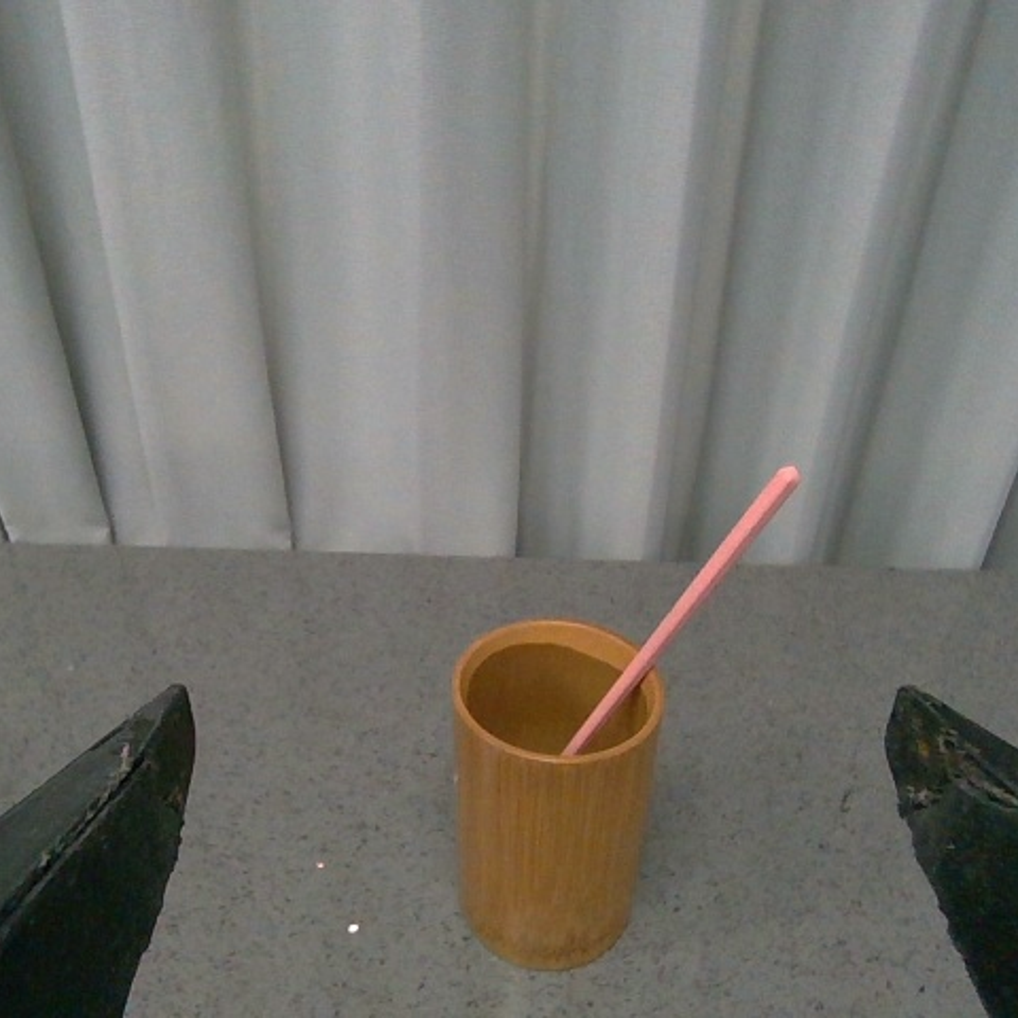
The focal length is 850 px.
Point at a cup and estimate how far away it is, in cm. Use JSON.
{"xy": [550, 821], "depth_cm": 31.2}
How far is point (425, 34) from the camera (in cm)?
46.1
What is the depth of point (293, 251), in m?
0.56
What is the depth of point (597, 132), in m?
0.51
